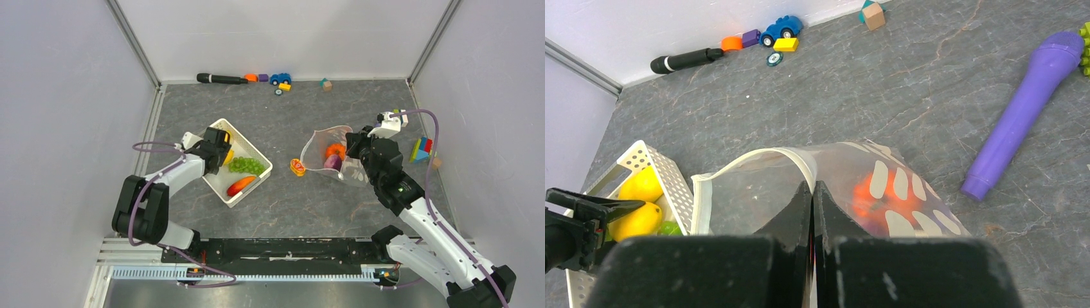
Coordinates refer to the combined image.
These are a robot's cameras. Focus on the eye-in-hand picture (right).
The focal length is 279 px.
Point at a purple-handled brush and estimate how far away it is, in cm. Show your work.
Location: (1027, 115)
Edges: (962, 191), (1075, 31)
Size in the image = √((1075 − 962)² + (191 − 31)²) = 196 px
True size ≈ 23.2 cm
Distance = focal length × true size ÷ size in the image = 279 × 23.2 ÷ 196 = 33.0 cm
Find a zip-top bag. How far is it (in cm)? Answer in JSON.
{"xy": [758, 193], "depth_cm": 20.2}
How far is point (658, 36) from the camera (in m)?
0.674
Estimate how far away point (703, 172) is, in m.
0.529
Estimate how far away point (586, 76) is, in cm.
76.9
